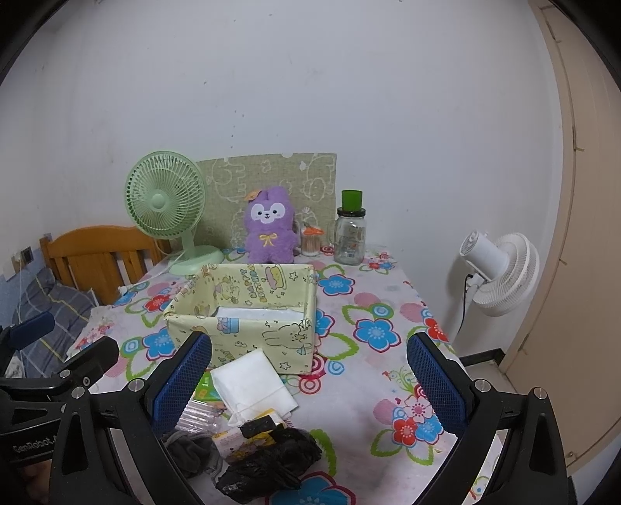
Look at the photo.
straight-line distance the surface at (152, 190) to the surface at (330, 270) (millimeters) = 471
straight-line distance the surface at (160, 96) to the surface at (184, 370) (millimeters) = 844
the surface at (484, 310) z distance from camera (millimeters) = 598
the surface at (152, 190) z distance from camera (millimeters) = 435
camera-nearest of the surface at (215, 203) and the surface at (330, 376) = surface at (330, 376)
